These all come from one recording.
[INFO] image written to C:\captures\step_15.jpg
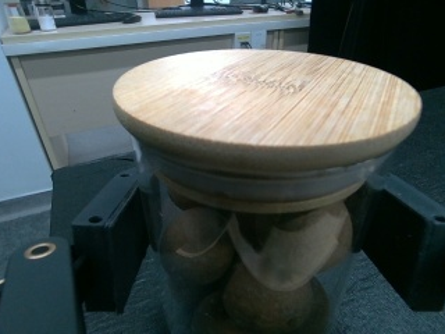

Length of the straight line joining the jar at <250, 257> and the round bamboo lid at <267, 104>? 1.3 inches
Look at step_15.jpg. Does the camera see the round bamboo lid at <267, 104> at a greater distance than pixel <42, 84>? no
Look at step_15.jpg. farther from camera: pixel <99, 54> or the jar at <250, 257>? pixel <99, 54>
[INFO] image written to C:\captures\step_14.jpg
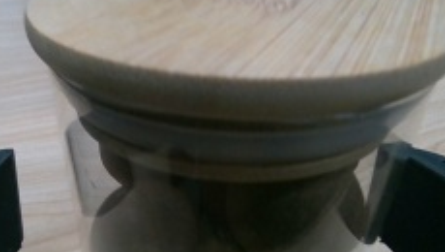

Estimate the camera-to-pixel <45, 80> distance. 9.4 inches
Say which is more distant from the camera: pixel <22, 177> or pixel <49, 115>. pixel <49, 115>
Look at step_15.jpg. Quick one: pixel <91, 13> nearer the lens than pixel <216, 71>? no
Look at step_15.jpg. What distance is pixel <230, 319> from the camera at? 3.0 inches
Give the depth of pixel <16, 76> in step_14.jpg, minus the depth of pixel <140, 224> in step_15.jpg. 6.2 inches
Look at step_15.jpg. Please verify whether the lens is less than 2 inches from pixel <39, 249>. no
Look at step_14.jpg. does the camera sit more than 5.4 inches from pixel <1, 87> yes
